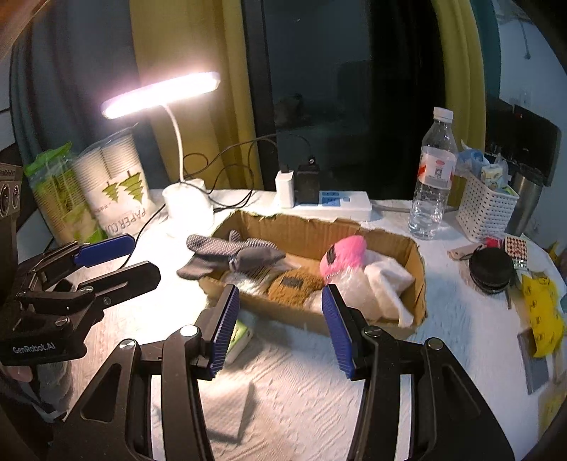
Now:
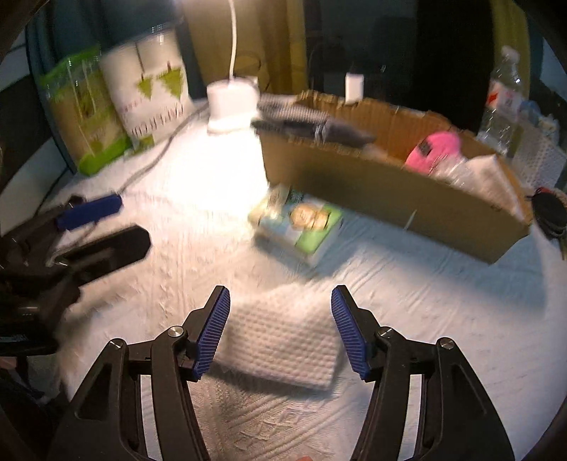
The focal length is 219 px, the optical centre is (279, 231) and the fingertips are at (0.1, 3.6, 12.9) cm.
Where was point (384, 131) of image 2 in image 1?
[300, 237]
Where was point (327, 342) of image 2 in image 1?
[234, 411]
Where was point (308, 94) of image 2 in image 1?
[235, 212]
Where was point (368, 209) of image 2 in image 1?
[274, 317]
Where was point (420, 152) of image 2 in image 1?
[327, 260]
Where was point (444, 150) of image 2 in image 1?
[344, 260]
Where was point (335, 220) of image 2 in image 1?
[242, 332]
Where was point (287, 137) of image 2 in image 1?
[205, 273]
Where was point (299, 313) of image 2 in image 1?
[215, 393]
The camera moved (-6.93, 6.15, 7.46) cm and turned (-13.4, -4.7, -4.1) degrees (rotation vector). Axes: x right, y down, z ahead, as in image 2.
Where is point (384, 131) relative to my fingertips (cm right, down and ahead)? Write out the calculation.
Match in image 1: (300, 237)
Lens distortion: too large to triangulate
Depth: about 22.0 cm
Right of the camera: about 12.5 cm
Down from the camera: about -12.1 cm
Offset = (right, down, depth) - fingertips = (12.5, -12.1, 22.0) - (0.1, 3.6, 12.9) = (12.4, -15.7, 9.1) cm
Between the fingers? no
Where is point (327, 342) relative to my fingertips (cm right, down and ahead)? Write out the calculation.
Match in image 1: (234, 411)
Lens distortion: too large to triangulate
Depth: about 11.8 cm
Right of the camera: about 2.9 cm
Down from the camera: about 6.7 cm
Offset = (right, down, depth) - fingertips = (2.9, 6.7, 11.8) - (0.1, 3.6, 12.9) = (2.8, 3.1, -1.1) cm
Between the fingers? no
